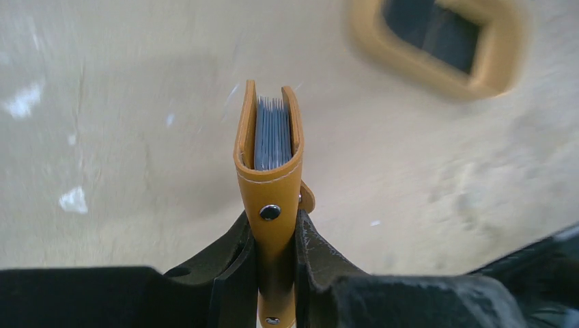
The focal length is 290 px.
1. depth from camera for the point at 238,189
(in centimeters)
about 24.2 centimeters
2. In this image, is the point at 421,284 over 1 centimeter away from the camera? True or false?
true
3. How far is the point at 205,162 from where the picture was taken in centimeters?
about 23.1 centimeters
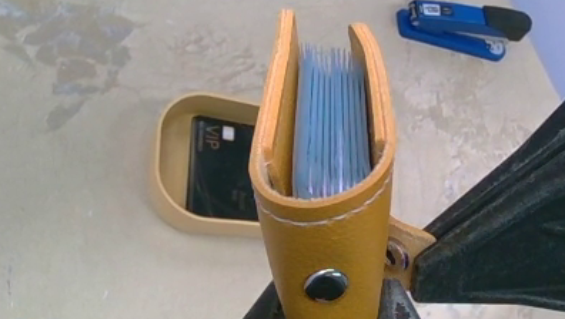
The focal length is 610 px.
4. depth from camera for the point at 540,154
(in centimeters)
about 14.1 centimeters
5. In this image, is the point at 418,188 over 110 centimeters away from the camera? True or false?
false
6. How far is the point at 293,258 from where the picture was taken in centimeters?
about 9.4 centimeters
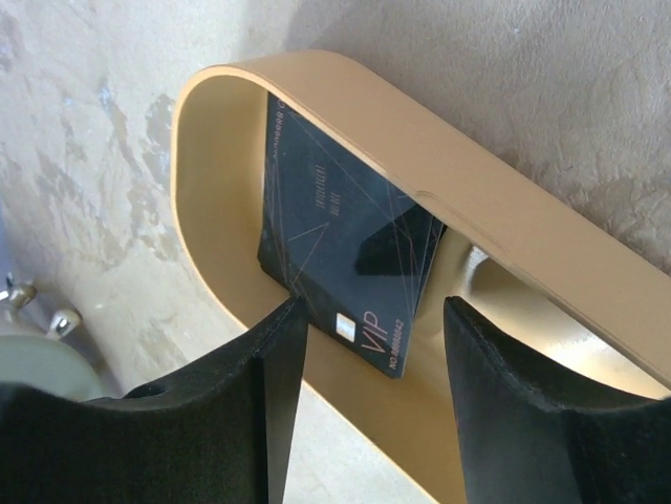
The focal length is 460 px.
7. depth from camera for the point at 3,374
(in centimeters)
about 44.8 centimeters
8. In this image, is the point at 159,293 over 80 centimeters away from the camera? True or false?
false
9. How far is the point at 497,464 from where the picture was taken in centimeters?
about 8.0 centimeters
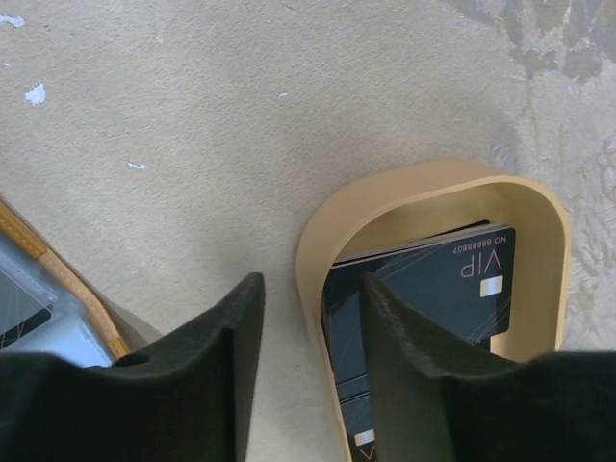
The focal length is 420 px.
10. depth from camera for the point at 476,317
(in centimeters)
about 18.5 centimeters
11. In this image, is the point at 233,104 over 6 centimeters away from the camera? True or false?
true
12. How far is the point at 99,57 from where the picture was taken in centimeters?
about 13.8 centimeters
